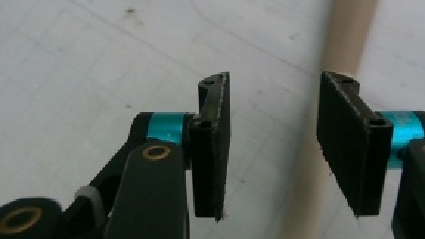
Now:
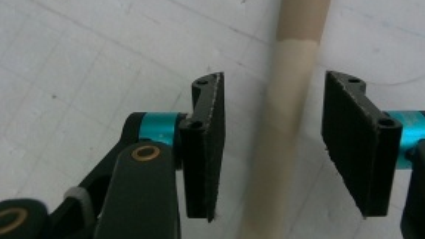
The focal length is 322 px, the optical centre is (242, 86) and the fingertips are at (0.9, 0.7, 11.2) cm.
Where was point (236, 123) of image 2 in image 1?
[280, 139]
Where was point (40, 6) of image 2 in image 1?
[122, 32]
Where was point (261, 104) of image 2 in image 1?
[303, 124]
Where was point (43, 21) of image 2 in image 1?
[124, 44]
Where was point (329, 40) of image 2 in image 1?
[363, 74]
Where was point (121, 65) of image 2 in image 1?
[186, 84]
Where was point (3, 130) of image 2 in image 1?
[84, 131]
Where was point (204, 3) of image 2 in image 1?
[258, 37]
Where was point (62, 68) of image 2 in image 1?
[137, 83]
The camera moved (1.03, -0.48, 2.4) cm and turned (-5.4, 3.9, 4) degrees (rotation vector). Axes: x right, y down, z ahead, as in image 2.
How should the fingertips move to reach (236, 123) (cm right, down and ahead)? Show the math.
Match in image 1: (280, 139)
Lens distortion: small
Corrected for the turn = (280, 139) rotated by (5.4, -3.9, -4) degrees = (260, 106)
Shift in x = 260 − 236 = 24 px
Pixels from centre = 260 − 242 = 18 px
Depth = (focal length × move right − pixels from centre × move ahead) ÷ shift = (322 × 1.03 − 18 × 2.4) ÷ 24 = (331.66 − 43.2) ÷ 24 = 288.46 ÷ 24 = 12.0 cm
Right of the camera = (x − centre x) × depth ÷ focal length = (236 − 242) × 12.0 ÷ 322 = -0.2 cm
Down from the camera = (y − centre y) × depth ÷ focal length = (123 − 86) × 12.0 ÷ 322 = 1.4 cm
Offset = (right, down, depth) − fingertips = (-0.2, 1.4, 12.0) − (0.9, 0.7, 11.2) = (-1.1, 0.7, 0.8) cm
Between the fingers? maybe
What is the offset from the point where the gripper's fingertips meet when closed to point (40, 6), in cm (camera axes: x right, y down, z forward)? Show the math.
Match in image 1: (122, 32)
Lens distortion: small
Corrected for the turn = (122, 32) rotated by (5.4, -3.9, -4) degrees = (89, 8)
Shift in x = 89 − 40 = 49 px
Pixels from centre = 89 − 242 = -153 px
Depth = (focal length × move right − pixels from centre × move ahead) ÷ shift = (322 × 1.03 − (-153) × 2.4) ÷ 49 = (331.66 − (-367.2)) ÷ 49 = 698.86 ÷ 49 = 14.3 cm
Right of the camera = (x − centre x) × depth ÷ focal length = (40 − 242) × 14.3 ÷ 322 = -9.0 cm
Down from the camera = (y − centre y) × depth ÷ focal length = (6 − 86) × 14.3 ÷ 322 = -3.6 cm
Offset = (right, down, depth) − fingertips = (-9.0, -3.6, 14.3) − (0.9, 0.7, 11.2) = (-9.9, -4.3, 3.1) cm
Between the fingers? no
